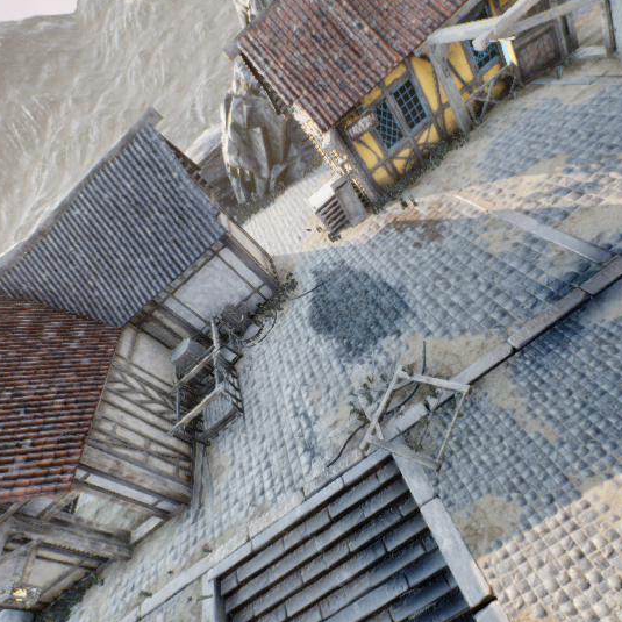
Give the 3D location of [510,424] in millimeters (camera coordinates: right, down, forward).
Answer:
(3045, 1741, 5502)

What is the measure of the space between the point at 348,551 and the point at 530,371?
14.4ft

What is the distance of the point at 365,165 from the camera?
11587mm

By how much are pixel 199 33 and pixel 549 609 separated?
253 ft

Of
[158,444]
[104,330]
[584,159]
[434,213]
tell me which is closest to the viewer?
[584,159]

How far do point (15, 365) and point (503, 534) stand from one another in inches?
425

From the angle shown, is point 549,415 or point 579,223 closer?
point 549,415

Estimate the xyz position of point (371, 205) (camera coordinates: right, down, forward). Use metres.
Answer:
(1.96, -3.38, 12.10)

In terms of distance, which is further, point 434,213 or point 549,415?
point 434,213

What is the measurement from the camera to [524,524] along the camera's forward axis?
15.2 ft

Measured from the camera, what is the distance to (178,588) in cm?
743

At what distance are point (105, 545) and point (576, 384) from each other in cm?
1041

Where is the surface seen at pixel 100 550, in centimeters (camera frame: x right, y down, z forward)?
(-491, 561, 859)

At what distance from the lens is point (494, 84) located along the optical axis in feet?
37.0

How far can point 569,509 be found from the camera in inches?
175

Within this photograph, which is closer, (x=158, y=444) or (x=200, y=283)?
(x=158, y=444)

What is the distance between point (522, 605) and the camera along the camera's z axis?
4166 millimetres

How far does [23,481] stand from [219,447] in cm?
407

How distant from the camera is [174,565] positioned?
7971 millimetres

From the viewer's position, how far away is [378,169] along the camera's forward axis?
38.5 feet

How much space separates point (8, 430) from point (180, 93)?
201 feet

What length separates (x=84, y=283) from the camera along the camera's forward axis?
11.3 m

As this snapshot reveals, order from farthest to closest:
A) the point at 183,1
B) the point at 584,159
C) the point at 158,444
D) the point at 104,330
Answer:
1. the point at 183,1
2. the point at 104,330
3. the point at 158,444
4. the point at 584,159
